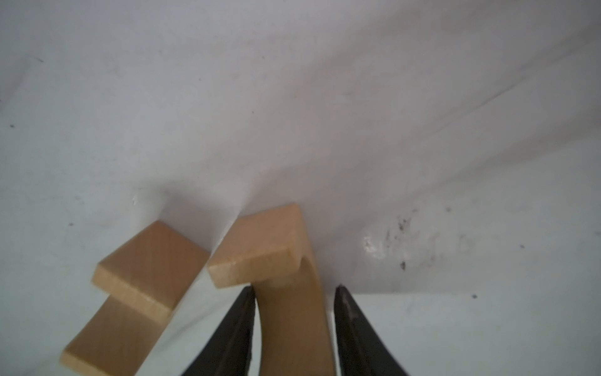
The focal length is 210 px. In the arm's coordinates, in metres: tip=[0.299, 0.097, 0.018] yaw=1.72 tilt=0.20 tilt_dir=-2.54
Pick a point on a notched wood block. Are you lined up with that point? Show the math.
Notched wood block: pixel (260, 251)
Going straight down, the gripper lands at: (292, 283)
Gap right in the picture ~ -0.008 m
Gap up in the picture ~ 0.037 m
Picture right, in the arm's axes = (cos(yaw), sin(yaw)) = (cos(1.72), sin(1.72)) = (-0.149, 0.989)
Picture up, in the arm's axes = (-sin(yaw), cos(yaw)) = (-0.989, -0.149)
Move = gap right * picture right + gap up * picture up = -0.008 * (-0.149, 0.989) + 0.037 * (-0.989, -0.149) = (-0.035, -0.013) m
Goal = tip + move = (0.299, 0.097) + (-0.035, -0.013) = (0.264, 0.084) m
Distance to move = sqrt((-0.035)**2 + (-0.013)**2) = 0.037 m
Lined up (within 0.02 m)? 0.037 >= 0.02, so no
